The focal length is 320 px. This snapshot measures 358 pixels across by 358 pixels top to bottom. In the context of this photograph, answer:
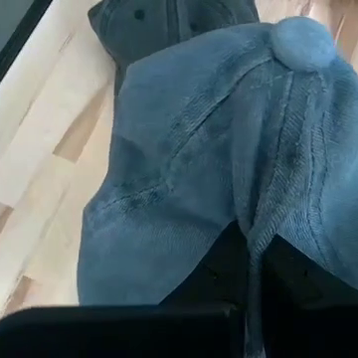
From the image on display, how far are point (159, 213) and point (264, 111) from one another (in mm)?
49

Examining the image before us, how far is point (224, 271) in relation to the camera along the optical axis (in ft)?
0.226

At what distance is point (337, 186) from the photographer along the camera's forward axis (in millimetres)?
97

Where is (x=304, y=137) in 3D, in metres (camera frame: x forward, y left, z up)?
(0.096, -0.039, 0.013)

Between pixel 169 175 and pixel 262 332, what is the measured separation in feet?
0.187

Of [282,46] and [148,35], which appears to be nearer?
[282,46]

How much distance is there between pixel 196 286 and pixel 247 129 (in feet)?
0.178

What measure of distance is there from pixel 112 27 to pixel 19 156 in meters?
0.179

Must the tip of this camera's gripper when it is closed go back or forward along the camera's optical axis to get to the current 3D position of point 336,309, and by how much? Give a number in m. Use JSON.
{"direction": "back", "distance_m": 0.066}

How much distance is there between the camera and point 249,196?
0.095 metres

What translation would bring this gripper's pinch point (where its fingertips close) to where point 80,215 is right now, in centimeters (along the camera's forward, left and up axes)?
(25.2, 12.9, -2.0)

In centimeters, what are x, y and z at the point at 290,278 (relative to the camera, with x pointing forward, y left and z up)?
(6.4, -2.3, -2.1)

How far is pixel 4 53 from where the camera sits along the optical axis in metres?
0.427

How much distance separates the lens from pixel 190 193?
0.109 meters

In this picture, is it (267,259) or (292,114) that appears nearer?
(267,259)

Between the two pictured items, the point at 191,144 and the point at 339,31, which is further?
the point at 339,31

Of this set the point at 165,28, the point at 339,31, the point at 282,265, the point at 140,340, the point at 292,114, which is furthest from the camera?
the point at 339,31

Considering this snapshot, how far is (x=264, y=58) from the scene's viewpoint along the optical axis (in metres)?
0.103

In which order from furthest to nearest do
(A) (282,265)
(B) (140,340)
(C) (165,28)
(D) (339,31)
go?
1. (D) (339,31)
2. (C) (165,28)
3. (A) (282,265)
4. (B) (140,340)

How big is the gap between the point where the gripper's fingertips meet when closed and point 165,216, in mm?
30

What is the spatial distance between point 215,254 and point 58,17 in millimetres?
451

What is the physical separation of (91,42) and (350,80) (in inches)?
15.08

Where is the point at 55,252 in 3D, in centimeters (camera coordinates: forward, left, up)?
(35.2, 12.7, -7.7)

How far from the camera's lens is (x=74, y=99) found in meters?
0.397

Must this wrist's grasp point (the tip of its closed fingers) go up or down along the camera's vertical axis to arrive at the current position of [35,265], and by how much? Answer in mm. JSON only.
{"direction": "down", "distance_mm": 71}

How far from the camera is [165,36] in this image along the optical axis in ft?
1.026

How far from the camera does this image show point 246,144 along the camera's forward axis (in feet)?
0.321
